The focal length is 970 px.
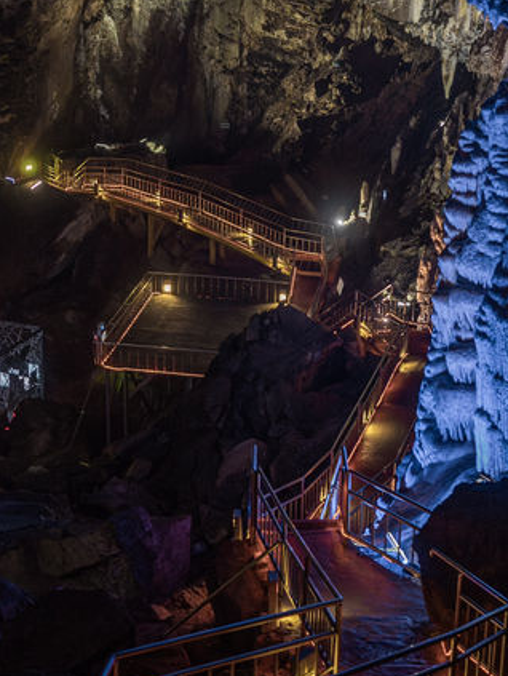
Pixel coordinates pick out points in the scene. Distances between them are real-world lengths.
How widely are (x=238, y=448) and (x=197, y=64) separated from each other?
1368 centimetres

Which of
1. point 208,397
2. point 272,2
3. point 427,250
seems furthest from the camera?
point 272,2

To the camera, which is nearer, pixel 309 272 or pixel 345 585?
pixel 345 585

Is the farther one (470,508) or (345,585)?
(345,585)

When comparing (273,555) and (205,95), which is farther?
(205,95)

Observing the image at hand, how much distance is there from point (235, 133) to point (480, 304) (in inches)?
628

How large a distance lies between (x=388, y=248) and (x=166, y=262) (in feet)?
17.9

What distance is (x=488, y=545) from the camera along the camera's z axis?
810 centimetres

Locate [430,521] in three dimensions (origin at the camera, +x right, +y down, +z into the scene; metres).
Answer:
(1.55, 1.62, 8.67)

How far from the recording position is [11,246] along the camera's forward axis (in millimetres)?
23211

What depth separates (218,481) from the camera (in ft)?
48.0

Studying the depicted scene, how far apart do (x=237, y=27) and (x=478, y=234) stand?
47.2 ft

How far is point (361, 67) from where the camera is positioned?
26.2 meters

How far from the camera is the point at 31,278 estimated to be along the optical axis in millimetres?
23513

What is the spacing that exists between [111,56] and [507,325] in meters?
16.0

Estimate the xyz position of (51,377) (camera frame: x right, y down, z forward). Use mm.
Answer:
(-4621, 912, 22106)

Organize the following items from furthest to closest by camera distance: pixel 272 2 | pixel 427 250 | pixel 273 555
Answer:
1. pixel 272 2
2. pixel 427 250
3. pixel 273 555

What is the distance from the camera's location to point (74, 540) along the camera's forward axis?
11.3m

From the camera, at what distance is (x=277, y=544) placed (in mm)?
10039

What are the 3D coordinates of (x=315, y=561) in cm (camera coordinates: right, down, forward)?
(55, 200, 876)

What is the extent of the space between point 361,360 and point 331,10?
35.5 feet

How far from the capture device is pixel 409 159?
25.1 m

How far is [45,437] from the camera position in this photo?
19099 millimetres
